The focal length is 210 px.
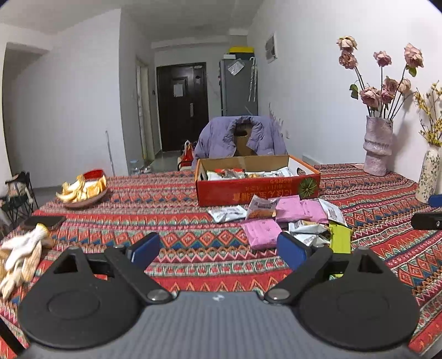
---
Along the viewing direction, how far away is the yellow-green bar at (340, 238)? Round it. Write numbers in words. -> thirty-two centimetres
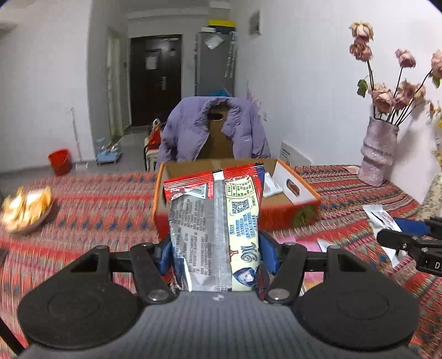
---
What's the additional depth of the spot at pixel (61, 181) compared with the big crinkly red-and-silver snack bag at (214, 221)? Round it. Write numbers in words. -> forty-two centimetres
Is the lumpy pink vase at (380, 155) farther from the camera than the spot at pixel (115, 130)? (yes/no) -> no
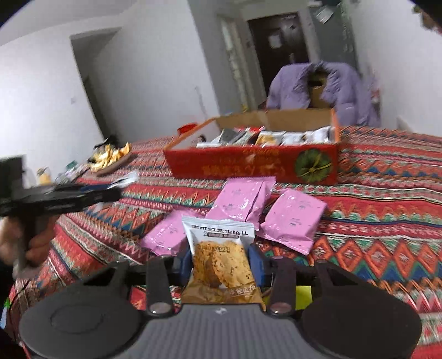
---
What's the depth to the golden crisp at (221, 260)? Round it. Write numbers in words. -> twelve centimetres
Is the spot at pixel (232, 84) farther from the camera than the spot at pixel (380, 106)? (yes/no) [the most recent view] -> yes
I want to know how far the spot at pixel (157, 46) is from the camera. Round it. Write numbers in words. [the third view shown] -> two hundred thirty-three centimetres
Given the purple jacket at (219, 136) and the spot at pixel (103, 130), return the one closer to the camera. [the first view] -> the purple jacket at (219, 136)
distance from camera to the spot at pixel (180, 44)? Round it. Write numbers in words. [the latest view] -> two hundred twenty-two centimetres
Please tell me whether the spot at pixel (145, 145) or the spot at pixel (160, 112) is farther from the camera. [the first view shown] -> the spot at pixel (160, 112)
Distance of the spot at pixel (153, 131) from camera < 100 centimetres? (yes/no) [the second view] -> no
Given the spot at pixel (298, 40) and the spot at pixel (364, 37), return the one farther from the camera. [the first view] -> the spot at pixel (298, 40)
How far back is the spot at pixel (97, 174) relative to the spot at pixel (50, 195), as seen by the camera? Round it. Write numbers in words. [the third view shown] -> forty-seven centimetres
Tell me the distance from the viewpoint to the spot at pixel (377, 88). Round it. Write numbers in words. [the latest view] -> one hundred twenty-four centimetres
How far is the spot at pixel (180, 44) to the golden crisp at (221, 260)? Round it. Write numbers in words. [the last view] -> three hundred ten centimetres
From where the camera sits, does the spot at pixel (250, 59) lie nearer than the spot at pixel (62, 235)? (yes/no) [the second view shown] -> no
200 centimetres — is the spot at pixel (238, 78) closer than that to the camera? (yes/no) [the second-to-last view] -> no
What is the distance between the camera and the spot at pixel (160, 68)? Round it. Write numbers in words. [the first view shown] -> four hundred eighteen centimetres
